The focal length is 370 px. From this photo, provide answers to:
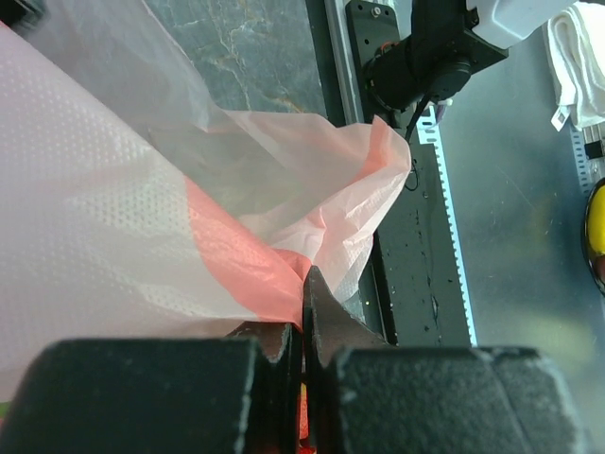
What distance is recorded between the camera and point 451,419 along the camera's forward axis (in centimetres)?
3.0

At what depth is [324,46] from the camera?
408 mm

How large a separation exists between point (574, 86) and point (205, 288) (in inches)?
28.81

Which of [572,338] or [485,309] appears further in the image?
[572,338]

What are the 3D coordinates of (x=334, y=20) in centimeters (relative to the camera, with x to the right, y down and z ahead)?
(2.9, -23.2, 41.0)

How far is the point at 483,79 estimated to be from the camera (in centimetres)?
53.2

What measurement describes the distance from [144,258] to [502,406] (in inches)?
3.47

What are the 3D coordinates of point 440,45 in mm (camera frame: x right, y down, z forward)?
(112, -153, 309)

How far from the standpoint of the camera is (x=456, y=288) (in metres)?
0.455

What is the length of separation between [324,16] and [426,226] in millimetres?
267

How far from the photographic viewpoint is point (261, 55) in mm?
360

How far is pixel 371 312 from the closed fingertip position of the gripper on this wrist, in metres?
0.277

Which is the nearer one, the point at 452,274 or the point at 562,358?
the point at 452,274

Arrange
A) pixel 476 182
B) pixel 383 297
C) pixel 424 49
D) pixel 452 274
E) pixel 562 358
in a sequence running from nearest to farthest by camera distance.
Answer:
1. pixel 424 49
2. pixel 383 297
3. pixel 452 274
4. pixel 476 182
5. pixel 562 358

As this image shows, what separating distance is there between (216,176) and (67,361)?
259mm

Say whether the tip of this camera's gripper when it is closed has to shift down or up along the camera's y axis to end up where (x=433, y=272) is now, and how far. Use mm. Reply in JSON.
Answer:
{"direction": "down", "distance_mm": 34}

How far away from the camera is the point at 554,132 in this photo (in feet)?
2.010

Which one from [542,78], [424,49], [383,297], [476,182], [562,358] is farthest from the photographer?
[542,78]

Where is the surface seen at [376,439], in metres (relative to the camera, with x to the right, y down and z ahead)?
(0.005, 0.016, 0.029)

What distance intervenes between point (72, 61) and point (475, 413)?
342mm

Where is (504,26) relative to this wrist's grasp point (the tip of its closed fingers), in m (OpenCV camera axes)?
(0.150, -0.171, 0.127)

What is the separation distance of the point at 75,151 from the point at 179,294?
0.047 meters

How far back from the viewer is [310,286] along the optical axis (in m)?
0.121

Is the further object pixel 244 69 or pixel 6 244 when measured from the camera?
pixel 244 69

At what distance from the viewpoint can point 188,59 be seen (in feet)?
1.057

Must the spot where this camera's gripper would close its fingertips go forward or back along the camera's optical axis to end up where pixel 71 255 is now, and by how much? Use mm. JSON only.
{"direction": "back", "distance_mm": 60}

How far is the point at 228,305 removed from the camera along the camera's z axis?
0.317 ft
